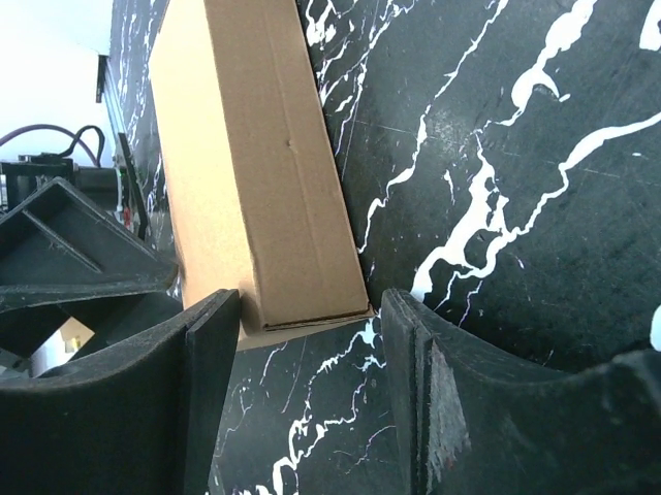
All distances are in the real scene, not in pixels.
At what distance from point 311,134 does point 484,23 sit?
8.1 centimetres

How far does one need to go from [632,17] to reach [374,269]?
0.111 m

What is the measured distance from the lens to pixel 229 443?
310 mm

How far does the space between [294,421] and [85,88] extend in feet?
2.555

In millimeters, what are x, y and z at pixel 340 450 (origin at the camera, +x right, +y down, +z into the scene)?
(4, 95, 194)

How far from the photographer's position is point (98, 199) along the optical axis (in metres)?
0.545

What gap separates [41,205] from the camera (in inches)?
8.01

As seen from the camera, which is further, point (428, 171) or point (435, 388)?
point (428, 171)

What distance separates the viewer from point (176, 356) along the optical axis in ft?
0.306

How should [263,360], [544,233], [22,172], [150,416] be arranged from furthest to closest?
[22,172]
[263,360]
[544,233]
[150,416]

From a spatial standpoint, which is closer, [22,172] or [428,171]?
[428,171]

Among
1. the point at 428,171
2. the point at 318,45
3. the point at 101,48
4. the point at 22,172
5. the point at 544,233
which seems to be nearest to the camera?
the point at 544,233

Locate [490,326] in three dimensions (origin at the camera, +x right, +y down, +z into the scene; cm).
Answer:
(5.0, 2.3, 12.6)

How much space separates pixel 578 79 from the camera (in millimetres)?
103

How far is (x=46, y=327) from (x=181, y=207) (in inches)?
5.70

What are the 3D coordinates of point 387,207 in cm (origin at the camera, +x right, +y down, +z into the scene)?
(2.2, -1.7, 16.0)

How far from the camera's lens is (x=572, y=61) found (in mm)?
104

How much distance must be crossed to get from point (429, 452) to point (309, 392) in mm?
132

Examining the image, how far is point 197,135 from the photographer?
0.184 metres

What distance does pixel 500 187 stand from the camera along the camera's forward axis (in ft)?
0.399

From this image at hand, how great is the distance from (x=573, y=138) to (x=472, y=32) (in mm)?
49

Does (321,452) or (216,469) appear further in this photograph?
(216,469)

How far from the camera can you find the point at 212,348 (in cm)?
11.5
